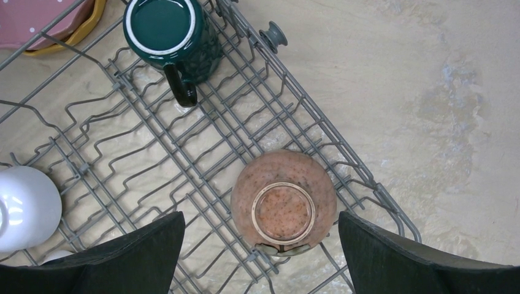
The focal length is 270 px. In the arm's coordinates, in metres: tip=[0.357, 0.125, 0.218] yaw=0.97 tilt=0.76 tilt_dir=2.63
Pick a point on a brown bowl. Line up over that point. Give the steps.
Brown bowl: at (284, 192)
Spot straight below the gripper: (270, 188)
Error right in the picture: about 0.014 m
Error up in the picture: about -0.004 m
Picture right, in the arm's axes = (cos(yaw), sin(yaw)) = (cos(0.97), sin(0.97)) = (0.565, 0.825)
Picture up, in the arm's axes = (-sin(yaw), cos(yaw)) = (-0.825, 0.565)
Move = error right * picture right + error up * picture up = 0.014 * (0.565, 0.825) + (-0.004) * (-0.825, 0.565) = (0.011, 0.009) m
New position = tip + move = (0.357, 0.125) + (0.011, 0.009) = (0.368, 0.134) m
Length of the move = sqrt(0.011^2 + 0.009^2) = 0.014 m
Lined up before the move (within 0.02 m)? 0.014 < 0.02, so yes
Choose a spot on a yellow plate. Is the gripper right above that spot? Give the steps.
Yellow plate: at (87, 26)
Spot straight below the gripper: (270, 188)
Error right in the picture: about -0.239 m
Error up in the picture: about 0.204 m
Picture right, in the arm's axes = (cos(yaw), sin(yaw)) = (cos(0.97), sin(0.97)) = (0.565, 0.825)
Picture up, in the arm's axes = (-sin(yaw), cos(yaw)) = (-0.825, 0.565)
Move = error right * picture right + error up * picture up = -0.239 * (0.565, 0.825) + 0.204 * (-0.825, 0.565) = (-0.303, -0.082) m
New position = tip + move = (0.357, 0.125) + (-0.303, -0.082) = (0.054, 0.043) m
Length of the move = sqrt((-0.303)^2 + (-0.082)^2) = 0.314 m
Lined up (within 0.02 m)? 0.314 >= 0.02, so no
